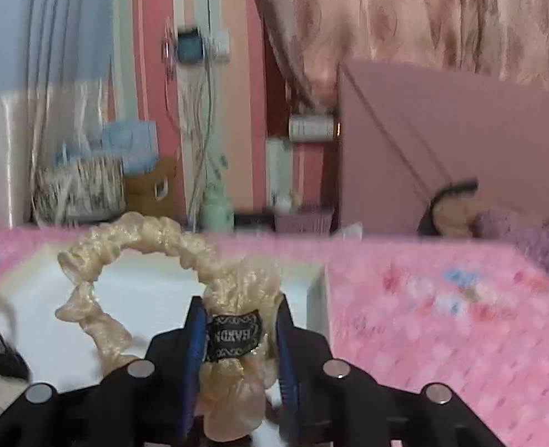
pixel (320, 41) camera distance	38 inches
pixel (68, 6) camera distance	27 inches
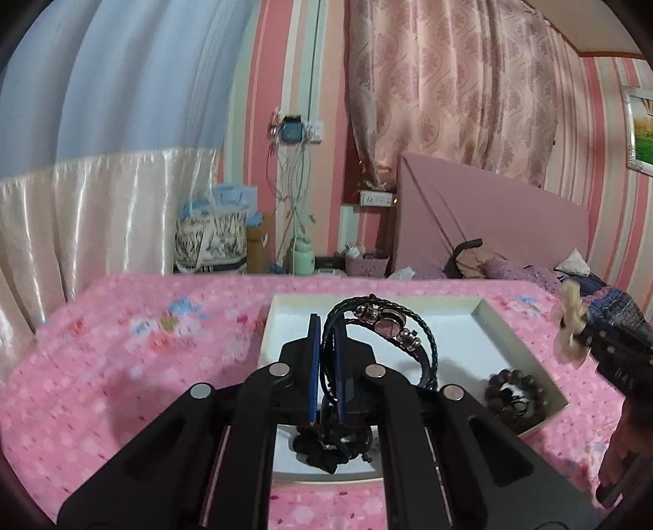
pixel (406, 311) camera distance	5 inches
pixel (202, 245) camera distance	25 inches
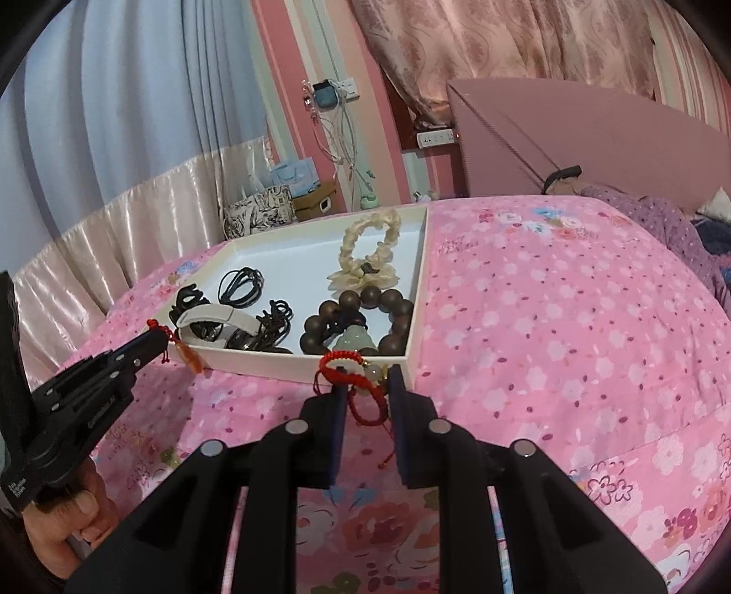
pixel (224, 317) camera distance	9 inches
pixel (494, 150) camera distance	32 inches
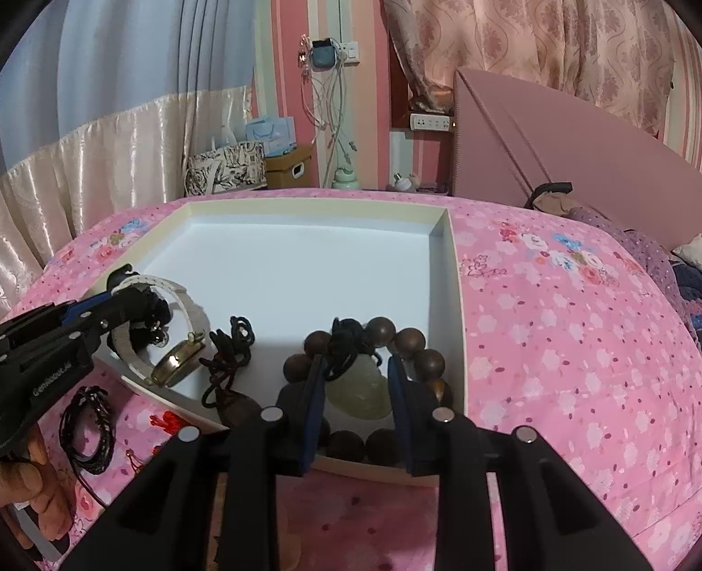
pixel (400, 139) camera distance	37 inches
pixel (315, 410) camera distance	3 inches
